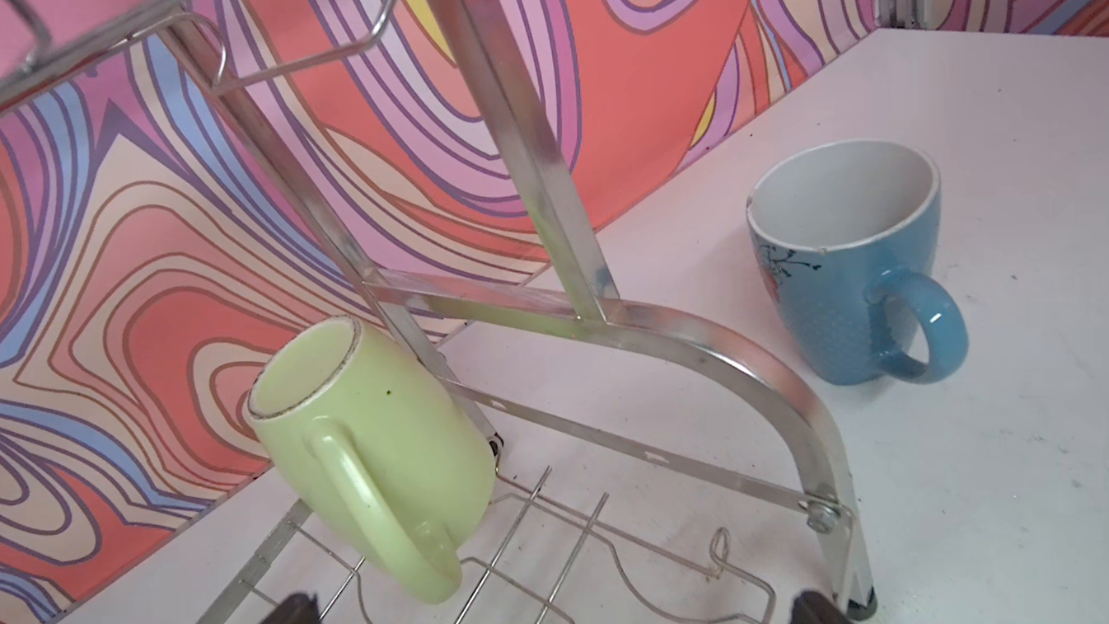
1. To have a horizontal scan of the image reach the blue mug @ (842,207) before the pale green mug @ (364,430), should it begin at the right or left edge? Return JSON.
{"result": "right"}
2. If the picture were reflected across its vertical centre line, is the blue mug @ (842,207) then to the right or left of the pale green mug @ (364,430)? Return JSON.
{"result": "left"}
